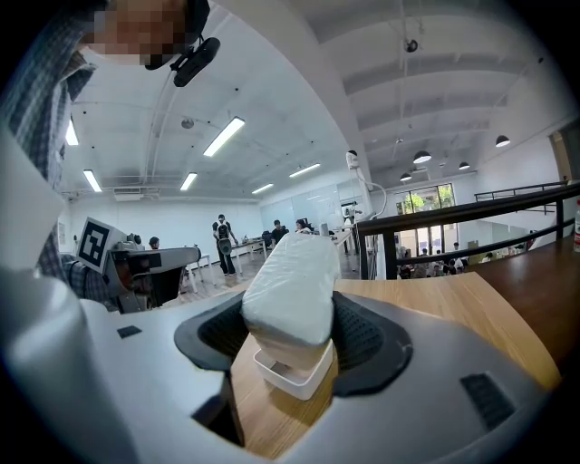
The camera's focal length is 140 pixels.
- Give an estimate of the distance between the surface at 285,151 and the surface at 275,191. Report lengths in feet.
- 6.6ft
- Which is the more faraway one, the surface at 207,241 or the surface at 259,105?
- The surface at 207,241
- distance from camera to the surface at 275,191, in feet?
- 20.1ft
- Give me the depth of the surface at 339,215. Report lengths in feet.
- 16.6ft
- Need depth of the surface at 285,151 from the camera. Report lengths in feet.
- 14.7ft
